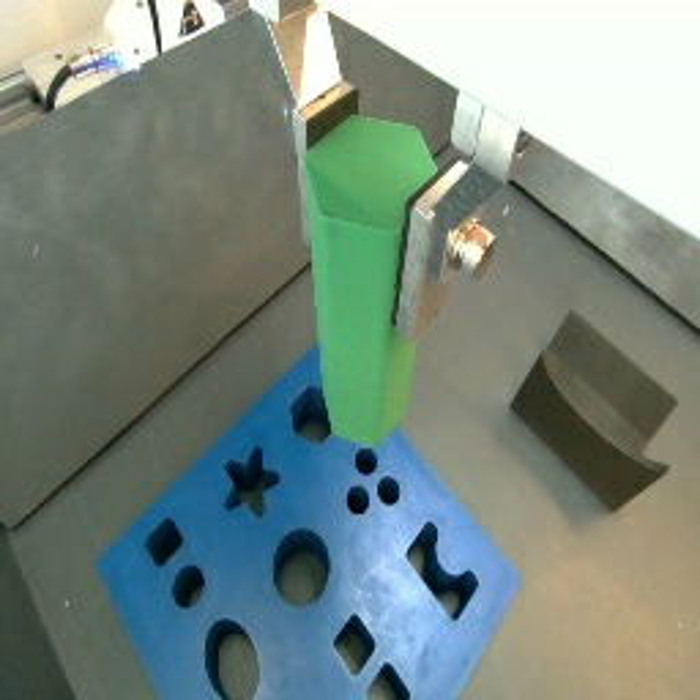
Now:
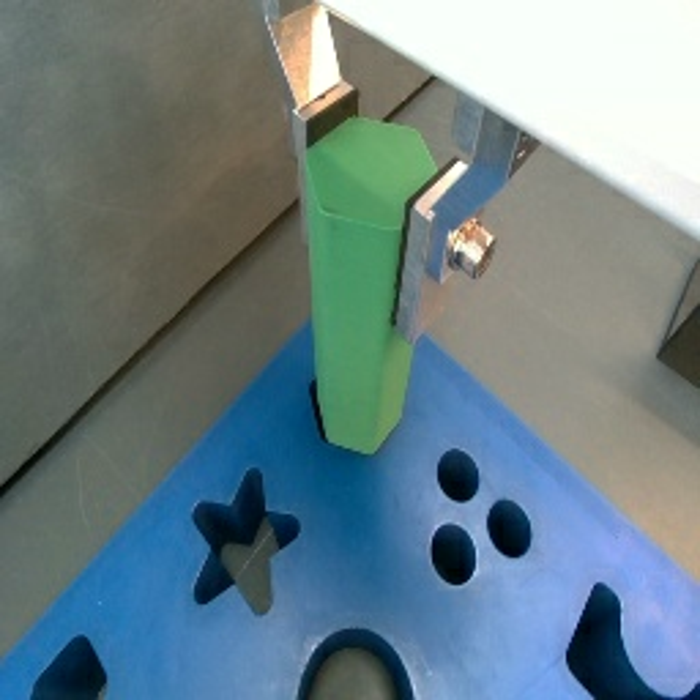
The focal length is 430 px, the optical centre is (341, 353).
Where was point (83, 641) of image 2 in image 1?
[169, 521]
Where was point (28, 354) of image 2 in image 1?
[127, 368]
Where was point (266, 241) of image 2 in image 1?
[270, 305]
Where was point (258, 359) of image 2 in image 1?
[261, 383]
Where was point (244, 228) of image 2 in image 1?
[257, 295]
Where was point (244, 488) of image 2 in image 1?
[252, 456]
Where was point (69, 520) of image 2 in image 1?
[146, 468]
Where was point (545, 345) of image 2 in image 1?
[440, 393]
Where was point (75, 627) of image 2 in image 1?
[165, 514]
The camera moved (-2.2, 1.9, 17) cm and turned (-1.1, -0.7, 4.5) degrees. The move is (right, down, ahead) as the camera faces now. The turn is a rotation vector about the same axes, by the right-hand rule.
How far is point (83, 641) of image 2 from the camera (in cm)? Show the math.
Same point in image 1: (169, 521)
Lens distortion: small, but non-square pixels can throw off triangulation
Depth by eye ~ 16.6 cm
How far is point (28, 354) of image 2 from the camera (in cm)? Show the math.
Same point in image 1: (127, 368)
Lens distortion: small
Corrected for the turn = (127, 368) rotated by (1.1, 0.7, -4.5) degrees = (135, 376)
Disparity in x = 135 - 28 = 107 px
Pixels from centre = 135 - 341 = -206 px
Depth = (focal length * move right - pixels from centre * move ahead) / disparity = (430 * (-2.2) - (-206) * 17) / 107 = (-946 - (-3502)) / 107 = 2556 / 107 = 23.9 cm
